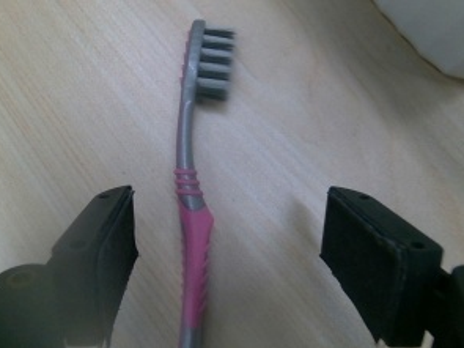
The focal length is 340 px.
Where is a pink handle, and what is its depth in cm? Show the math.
Pixel: (195, 219)
Edge pixels: (196, 211), (199, 324)
Apparent size = √((199 − 196)² + (324 − 211)²) = 113 px
Real size ≈ 3.8 cm
Distance from the camera = focal length × real size ÷ apparent size = 340 × 3.8 ÷ 113 = 11.4 cm
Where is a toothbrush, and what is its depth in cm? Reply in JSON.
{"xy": [205, 81], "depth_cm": 12.2}
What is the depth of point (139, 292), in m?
0.120
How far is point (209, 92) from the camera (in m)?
0.124
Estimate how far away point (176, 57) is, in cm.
13.3
